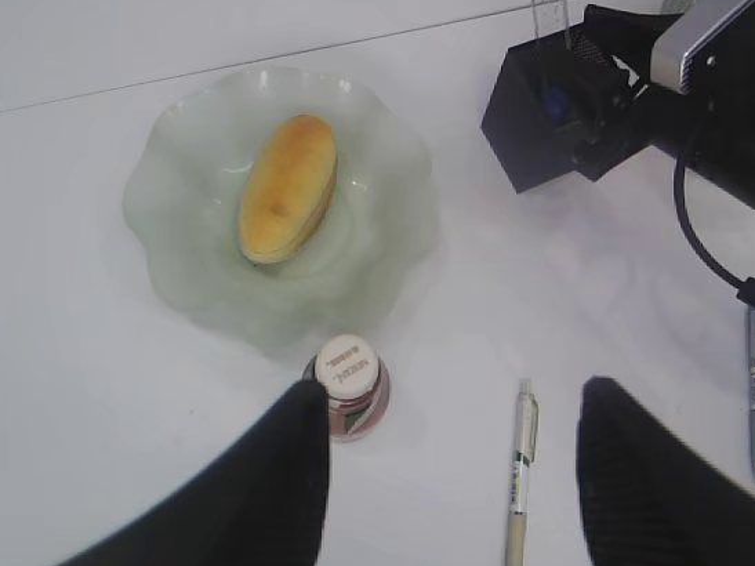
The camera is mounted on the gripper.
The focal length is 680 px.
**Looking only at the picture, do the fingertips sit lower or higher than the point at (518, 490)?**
higher

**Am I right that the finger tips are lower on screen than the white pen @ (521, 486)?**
no

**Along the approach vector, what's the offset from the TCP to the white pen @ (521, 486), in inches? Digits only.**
11.5

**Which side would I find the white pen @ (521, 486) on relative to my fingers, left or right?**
right

